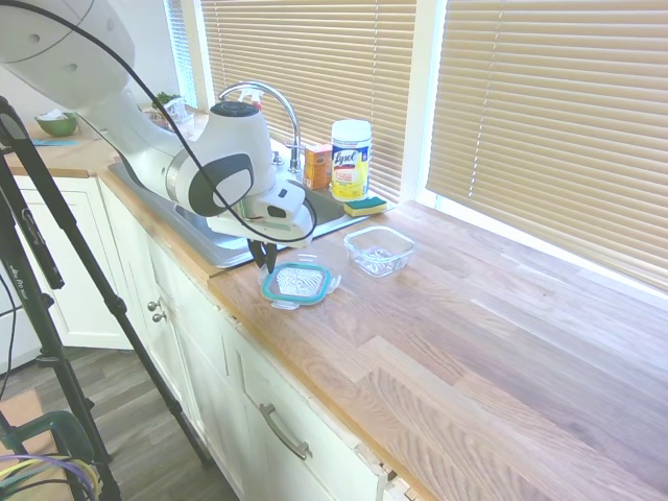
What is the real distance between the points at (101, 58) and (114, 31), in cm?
2.8
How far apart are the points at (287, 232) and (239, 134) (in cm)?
19.9
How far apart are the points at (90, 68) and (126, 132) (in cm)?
18.9
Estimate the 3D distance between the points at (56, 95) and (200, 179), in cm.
18.5
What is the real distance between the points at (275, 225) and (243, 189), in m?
0.134
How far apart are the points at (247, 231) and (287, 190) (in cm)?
11.6
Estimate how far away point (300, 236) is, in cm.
71.2
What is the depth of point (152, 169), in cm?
58.1
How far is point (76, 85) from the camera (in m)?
0.378
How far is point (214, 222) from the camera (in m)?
0.762
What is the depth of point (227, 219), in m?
0.746
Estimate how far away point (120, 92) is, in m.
0.420
